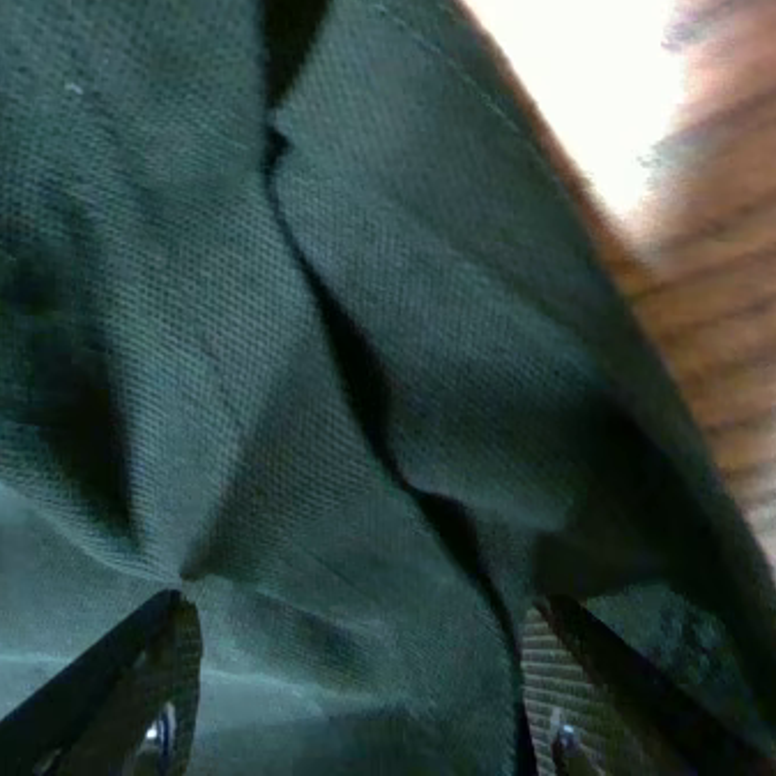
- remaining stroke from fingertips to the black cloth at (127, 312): 21 millimetres
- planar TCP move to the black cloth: left: 31 millimetres / up: 35 millimetres
